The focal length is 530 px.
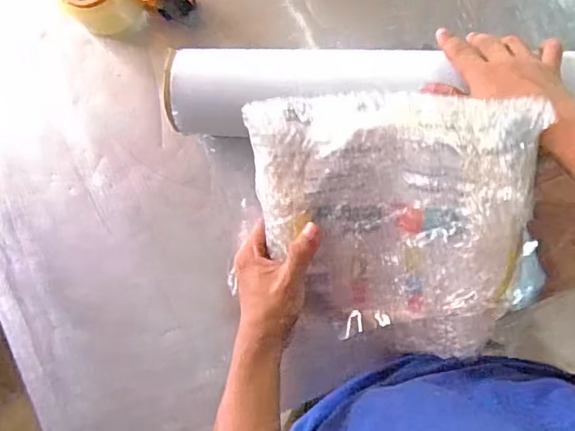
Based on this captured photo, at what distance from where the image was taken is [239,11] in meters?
0.693

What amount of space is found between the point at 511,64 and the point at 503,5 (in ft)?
0.553

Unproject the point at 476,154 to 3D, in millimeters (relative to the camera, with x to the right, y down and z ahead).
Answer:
(151, -49, 423)

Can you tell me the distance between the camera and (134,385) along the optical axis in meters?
0.695

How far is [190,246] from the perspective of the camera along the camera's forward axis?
2.200 ft

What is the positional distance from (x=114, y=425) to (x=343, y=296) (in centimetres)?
37.9

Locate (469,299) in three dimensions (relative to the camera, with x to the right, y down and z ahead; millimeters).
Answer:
(159, 73, 461)

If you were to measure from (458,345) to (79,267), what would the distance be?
46.6 cm

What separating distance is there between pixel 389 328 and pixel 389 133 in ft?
0.611

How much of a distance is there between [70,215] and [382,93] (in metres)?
0.422

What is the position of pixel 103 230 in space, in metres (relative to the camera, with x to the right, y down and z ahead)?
(-0.232, 0.019, 0.669)

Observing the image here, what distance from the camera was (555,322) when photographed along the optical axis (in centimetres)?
130.3

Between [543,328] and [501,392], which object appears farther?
[543,328]

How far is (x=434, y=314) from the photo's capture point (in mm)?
478

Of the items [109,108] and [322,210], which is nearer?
[322,210]

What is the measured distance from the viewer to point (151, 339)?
2.278ft

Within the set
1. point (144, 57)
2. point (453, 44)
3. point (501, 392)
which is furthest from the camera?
point (144, 57)

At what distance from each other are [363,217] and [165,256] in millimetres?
300

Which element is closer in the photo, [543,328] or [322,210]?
[322,210]

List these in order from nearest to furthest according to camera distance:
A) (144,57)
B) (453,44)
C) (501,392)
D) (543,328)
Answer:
(501,392) → (453,44) → (144,57) → (543,328)

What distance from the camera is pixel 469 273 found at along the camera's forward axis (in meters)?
0.454

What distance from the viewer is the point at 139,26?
0.672 metres

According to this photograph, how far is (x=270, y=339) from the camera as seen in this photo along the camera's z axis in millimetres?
482
